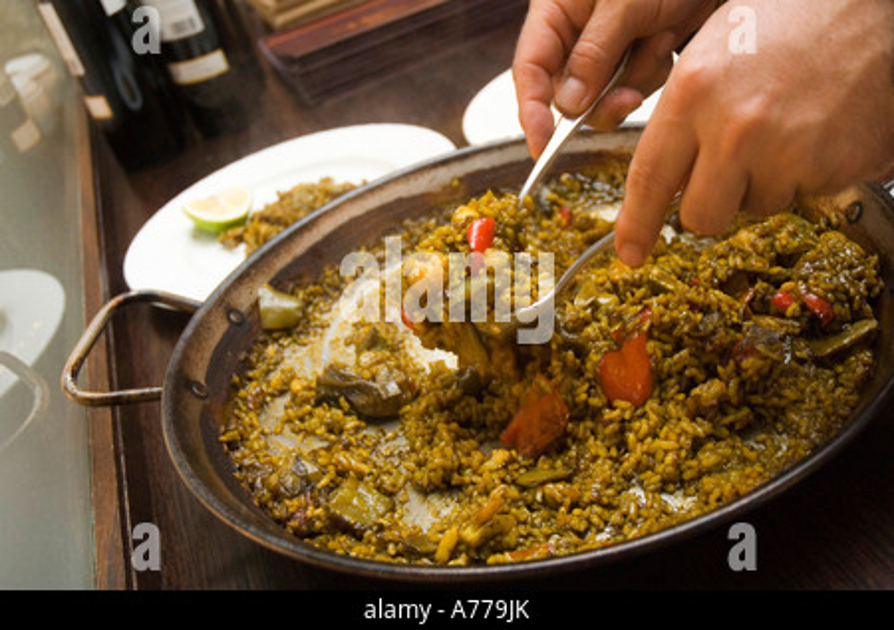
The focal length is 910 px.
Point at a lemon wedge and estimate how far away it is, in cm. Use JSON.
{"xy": [221, 209], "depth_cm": 70.7}
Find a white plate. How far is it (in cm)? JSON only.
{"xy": [267, 175], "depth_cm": 75.6}
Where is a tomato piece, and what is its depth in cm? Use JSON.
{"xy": [537, 420], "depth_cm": 49.1}
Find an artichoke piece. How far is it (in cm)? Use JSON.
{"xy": [360, 392], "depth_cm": 53.0}
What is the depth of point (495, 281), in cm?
48.3
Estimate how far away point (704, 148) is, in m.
0.390
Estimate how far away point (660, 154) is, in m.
0.397
